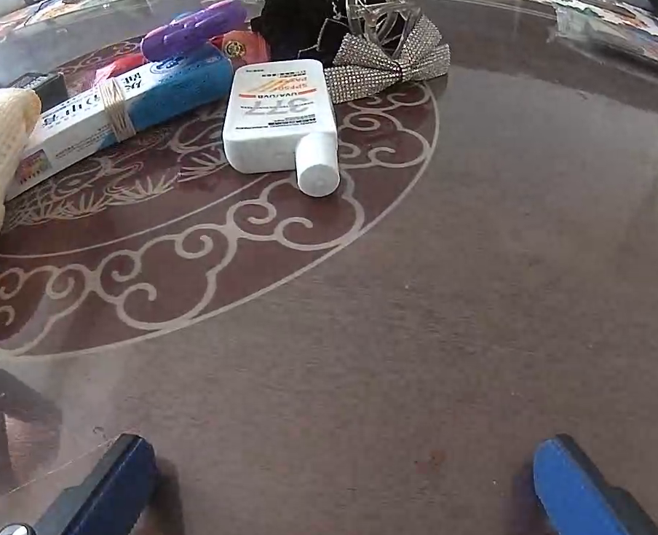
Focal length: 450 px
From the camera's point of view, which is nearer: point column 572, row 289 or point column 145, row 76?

point column 572, row 289

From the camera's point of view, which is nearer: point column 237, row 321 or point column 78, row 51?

point column 237, row 321

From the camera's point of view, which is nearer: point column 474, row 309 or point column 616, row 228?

point column 474, row 309

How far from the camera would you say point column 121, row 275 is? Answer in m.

about 0.154 meters

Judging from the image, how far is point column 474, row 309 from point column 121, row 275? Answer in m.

about 0.125 meters

